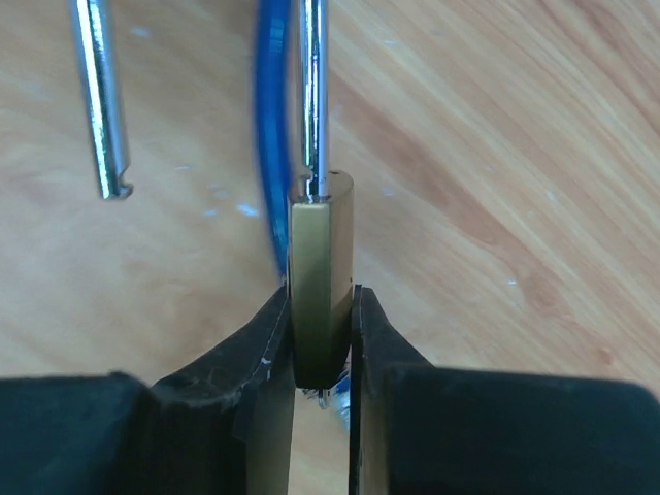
(1) Tell me the distance from the viewpoint to pixel (113, 187). Measure in inches. Tell me briefly.
Solution: Its depth is about 6.0 in.
(2) Work out which of the free leg @ (99, 103) and the brass padlock @ (321, 258) is closer to the camera. Tell me briefly.
Solution: The nearer one is the brass padlock.
(3) I want to know how far pixel (490, 321) is from the camera. Measure in inches. Tell me briefly.
Solution: Somewhere near 7.4 in.
(4) Which has more distance from the camera: pixel (180, 24) or pixel (103, 437)? Tell me briefly.
Solution: My answer is pixel (180, 24).
(5) From the camera's point of view, which is nearer: pixel (52, 91) or pixel (354, 310)? Tell me briefly.
Solution: It's pixel (354, 310).
(6) How far away from the viewer does pixel (194, 190) sit? Measure in inches. Tell me briefly.
Solution: Maybe 6.3 in.
(7) Can you estimate how far pixel (52, 91) is from the brass padlock @ (321, 258)? Measure in inches. Tell me briefly.
Solution: Approximately 4.4 in.
(8) I'd like to know the distance between pixel (194, 190) and the free leg @ (99, 103). Measure in inches. Tell me briefly.
Solution: Somewhere around 1.6 in.
